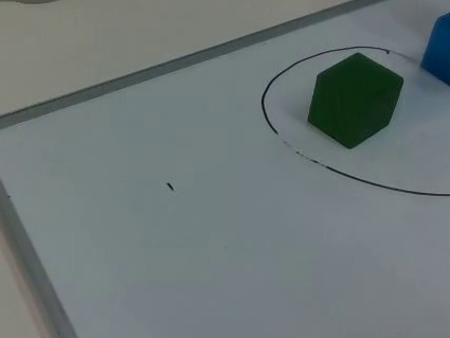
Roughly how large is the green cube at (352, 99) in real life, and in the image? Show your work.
True span ≈ 6.8 cm
Edge pixels: (332, 137), (374, 62)
Span in pixels = √((374 - 332)² + (137 - 62)²) = 86 px
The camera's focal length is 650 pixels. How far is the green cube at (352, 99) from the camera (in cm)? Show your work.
Distance = focal length · true span / span in pixels = 650 · 6.8 / 86 = 51.4 cm
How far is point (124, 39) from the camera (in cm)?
66.7
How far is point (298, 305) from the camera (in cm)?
44.9
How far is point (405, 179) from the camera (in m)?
0.524
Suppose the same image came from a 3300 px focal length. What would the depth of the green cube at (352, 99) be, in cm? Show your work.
Distance = focal length · true span / span in pixels = 3300 · 6.8 / 86 = 260.9 cm
